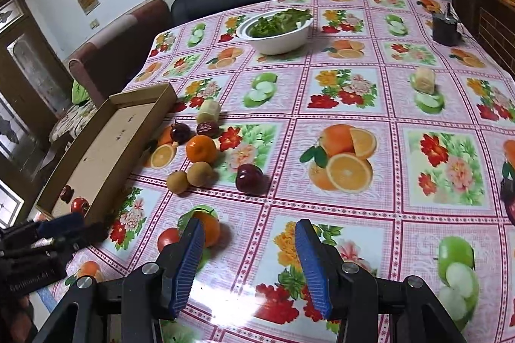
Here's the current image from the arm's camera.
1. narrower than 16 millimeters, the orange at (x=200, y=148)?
No
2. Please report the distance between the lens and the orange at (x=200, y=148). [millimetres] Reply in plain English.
Looks like 259 millimeters.
